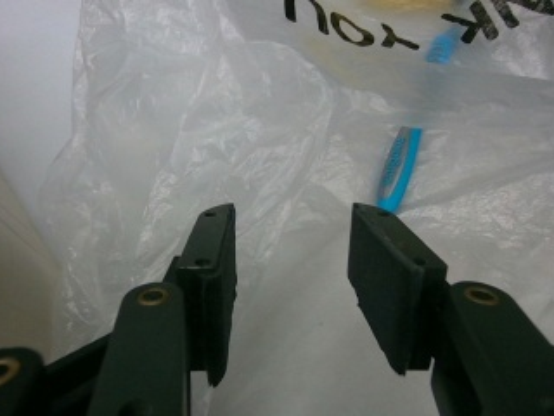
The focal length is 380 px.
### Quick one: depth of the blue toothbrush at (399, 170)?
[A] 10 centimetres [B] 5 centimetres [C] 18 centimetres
[C] 18 centimetres

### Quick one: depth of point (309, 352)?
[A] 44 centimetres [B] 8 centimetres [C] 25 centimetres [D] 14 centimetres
[D] 14 centimetres

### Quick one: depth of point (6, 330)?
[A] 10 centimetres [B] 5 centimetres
[A] 10 centimetres

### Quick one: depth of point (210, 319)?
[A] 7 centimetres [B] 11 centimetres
[A] 7 centimetres

